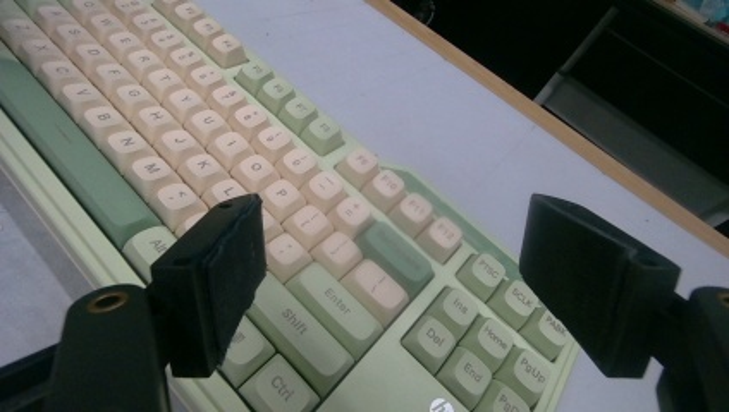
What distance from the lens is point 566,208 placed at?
3.40 inches

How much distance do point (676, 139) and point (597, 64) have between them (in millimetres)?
380

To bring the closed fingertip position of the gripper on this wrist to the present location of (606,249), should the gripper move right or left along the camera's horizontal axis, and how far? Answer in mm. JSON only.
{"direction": "right", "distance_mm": 38}

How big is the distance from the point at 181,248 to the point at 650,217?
402 mm

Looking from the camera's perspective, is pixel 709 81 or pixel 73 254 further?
pixel 709 81

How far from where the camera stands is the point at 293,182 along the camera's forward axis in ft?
0.60

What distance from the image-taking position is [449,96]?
357 millimetres

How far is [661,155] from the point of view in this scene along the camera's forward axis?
134.7 cm

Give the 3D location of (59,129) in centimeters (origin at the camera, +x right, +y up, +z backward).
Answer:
(-13.1, 3.3, -16.0)

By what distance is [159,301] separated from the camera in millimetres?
66

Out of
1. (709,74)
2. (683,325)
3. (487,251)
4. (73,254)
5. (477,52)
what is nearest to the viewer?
(683,325)

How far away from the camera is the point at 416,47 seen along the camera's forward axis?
15.89 inches

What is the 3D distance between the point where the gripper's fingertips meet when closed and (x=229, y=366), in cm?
7.4

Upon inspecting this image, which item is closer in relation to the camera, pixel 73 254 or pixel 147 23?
pixel 73 254

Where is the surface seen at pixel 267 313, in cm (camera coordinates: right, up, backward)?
(-3.6, -4.0, -13.9)

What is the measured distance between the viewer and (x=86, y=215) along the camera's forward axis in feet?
0.48

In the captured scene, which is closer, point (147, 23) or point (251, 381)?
point (251, 381)

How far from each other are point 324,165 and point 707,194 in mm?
1651

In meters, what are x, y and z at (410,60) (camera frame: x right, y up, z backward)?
(0.047, 0.147, -0.379)

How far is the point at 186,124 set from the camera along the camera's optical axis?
0.615 ft

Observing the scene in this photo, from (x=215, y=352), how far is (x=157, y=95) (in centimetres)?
17.0

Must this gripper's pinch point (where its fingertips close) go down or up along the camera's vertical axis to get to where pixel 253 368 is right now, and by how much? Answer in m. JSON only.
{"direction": "down", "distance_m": 0.050}

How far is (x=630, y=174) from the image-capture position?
16.51 inches

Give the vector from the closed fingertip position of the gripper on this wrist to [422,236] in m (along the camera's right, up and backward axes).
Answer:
(0.020, -0.008, -0.072)

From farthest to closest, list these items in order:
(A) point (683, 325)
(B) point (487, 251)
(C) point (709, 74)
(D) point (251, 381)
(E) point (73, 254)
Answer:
(C) point (709, 74) > (B) point (487, 251) > (E) point (73, 254) > (D) point (251, 381) > (A) point (683, 325)

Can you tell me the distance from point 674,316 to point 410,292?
0.11 m

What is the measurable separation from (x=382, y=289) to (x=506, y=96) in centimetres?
35.7
